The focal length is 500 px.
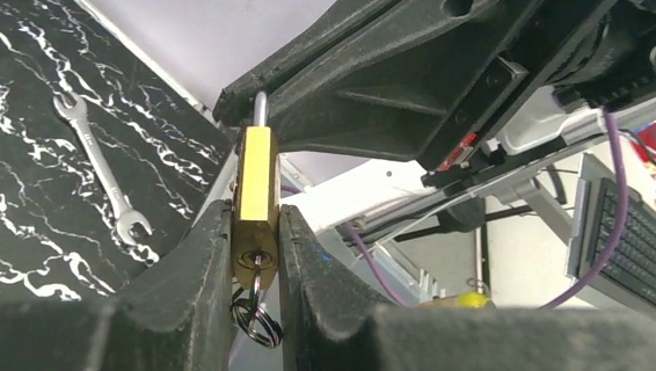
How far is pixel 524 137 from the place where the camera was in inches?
18.42

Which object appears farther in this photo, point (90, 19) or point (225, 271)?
point (90, 19)

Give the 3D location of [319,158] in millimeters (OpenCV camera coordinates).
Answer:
(-18, -50, 906)

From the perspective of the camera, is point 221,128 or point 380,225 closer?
point 221,128

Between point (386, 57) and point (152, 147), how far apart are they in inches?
23.38

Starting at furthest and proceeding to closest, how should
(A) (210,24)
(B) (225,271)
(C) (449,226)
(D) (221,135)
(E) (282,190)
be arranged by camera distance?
(C) (449,226), (E) (282,190), (D) (221,135), (A) (210,24), (B) (225,271)

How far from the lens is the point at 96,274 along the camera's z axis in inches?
22.07

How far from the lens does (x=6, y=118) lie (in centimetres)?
54.6

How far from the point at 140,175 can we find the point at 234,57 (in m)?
0.247

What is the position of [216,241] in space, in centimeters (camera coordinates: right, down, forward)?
(-2.4, 1.2, 10.7)

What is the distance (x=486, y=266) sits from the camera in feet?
10.605

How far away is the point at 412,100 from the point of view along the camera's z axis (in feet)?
0.594

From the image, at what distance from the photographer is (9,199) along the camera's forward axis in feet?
1.692

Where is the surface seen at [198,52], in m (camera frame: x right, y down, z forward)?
(-0.209, -0.214, 0.780)

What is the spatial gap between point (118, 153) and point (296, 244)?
0.611 meters

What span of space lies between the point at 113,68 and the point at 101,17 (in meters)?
0.094

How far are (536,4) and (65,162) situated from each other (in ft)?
1.885

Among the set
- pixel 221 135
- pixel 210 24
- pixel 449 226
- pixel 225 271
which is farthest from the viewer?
pixel 449 226

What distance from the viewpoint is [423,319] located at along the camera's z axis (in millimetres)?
34

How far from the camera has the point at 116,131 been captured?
65.8 cm

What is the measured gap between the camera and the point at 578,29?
0.559 ft

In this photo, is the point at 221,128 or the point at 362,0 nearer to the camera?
the point at 362,0

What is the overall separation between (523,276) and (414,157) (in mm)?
3083
